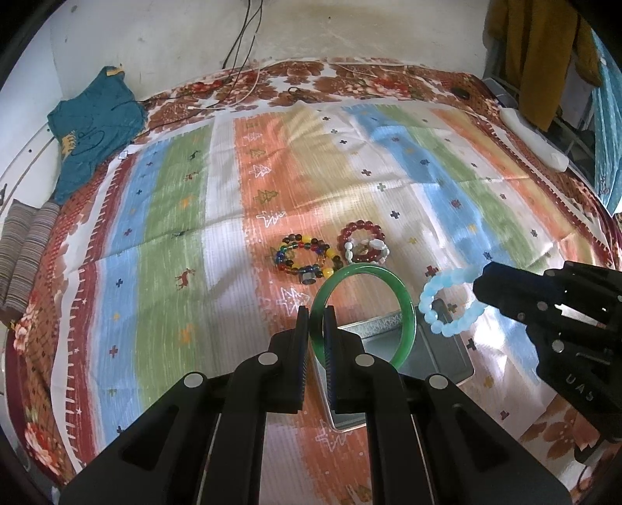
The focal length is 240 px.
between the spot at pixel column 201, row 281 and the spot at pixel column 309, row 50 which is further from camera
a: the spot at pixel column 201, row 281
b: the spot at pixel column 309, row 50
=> b: the spot at pixel column 309, row 50
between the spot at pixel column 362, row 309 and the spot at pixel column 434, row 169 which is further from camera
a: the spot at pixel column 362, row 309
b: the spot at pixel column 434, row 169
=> b: the spot at pixel column 434, row 169
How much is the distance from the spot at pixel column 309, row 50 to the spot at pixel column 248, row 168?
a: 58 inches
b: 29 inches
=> b: 29 inches
